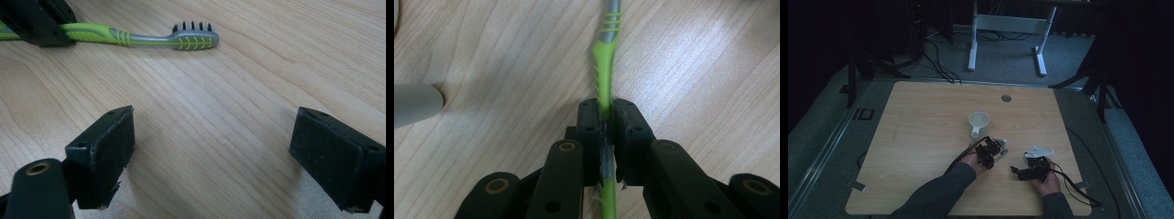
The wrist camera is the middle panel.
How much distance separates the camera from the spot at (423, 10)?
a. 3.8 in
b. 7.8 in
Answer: a. 3.8 in
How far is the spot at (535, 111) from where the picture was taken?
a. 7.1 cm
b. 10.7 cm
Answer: b. 10.7 cm
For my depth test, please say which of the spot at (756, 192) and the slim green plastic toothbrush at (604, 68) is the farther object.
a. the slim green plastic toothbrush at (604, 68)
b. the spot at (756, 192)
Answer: a. the slim green plastic toothbrush at (604, 68)
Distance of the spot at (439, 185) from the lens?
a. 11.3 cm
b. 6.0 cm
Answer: a. 11.3 cm
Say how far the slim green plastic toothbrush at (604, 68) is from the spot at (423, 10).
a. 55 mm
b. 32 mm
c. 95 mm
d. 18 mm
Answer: c. 95 mm
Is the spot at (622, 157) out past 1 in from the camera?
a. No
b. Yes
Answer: b. Yes
